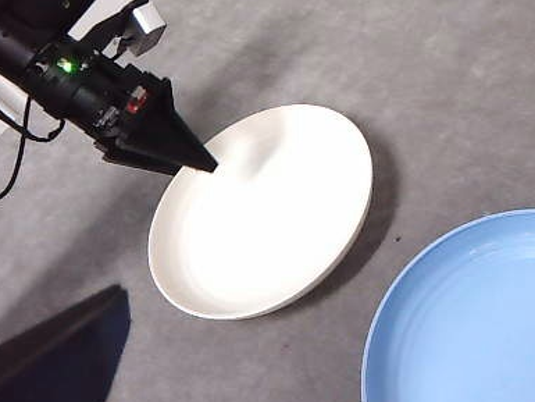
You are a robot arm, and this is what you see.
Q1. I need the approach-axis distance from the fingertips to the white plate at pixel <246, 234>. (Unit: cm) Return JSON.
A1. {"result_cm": 34.8}

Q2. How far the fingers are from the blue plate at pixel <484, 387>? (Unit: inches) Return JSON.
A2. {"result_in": 11.0}

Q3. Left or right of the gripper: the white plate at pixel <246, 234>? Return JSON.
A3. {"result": "left"}

